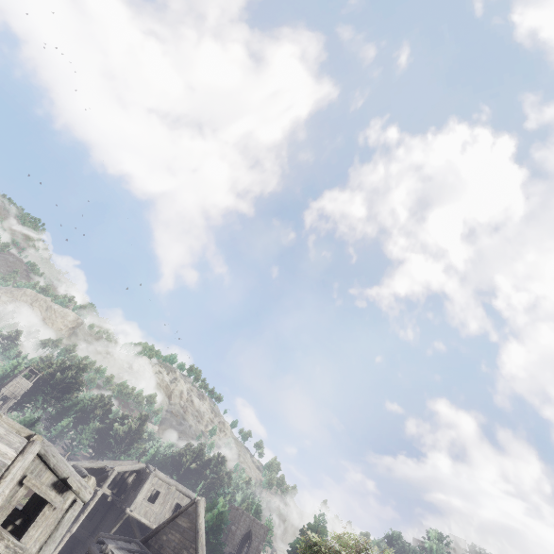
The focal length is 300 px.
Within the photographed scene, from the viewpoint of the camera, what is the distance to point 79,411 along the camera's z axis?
245 ft

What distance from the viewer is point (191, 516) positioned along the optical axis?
1708 centimetres

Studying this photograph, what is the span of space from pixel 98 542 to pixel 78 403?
71.5 m

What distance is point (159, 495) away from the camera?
25541mm

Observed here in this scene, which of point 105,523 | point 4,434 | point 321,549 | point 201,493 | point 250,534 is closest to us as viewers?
point 4,434

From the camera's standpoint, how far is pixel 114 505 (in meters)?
26.4

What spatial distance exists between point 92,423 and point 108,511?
54024 millimetres

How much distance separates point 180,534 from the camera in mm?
16636

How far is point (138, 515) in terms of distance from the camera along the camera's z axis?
24124 millimetres

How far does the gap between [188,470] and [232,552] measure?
4007 centimetres

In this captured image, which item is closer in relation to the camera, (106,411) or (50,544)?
(50,544)

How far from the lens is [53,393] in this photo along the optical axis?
6949 cm

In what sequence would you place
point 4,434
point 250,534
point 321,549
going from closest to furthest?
point 4,434 < point 321,549 < point 250,534

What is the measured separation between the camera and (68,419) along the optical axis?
66489 millimetres

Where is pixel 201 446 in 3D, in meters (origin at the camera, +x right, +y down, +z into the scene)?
(-19.49, 43.97, 78.87)

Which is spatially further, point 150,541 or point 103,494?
point 103,494

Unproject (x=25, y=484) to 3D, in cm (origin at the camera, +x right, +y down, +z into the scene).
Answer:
(-741, 614, 909)

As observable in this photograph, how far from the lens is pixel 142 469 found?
89.7ft

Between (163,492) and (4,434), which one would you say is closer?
(4,434)

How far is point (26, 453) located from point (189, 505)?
12371mm

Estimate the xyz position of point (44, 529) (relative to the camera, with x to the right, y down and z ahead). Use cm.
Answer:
(-683, 745, 907)

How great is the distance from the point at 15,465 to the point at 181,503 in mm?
22919

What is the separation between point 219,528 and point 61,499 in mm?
26576
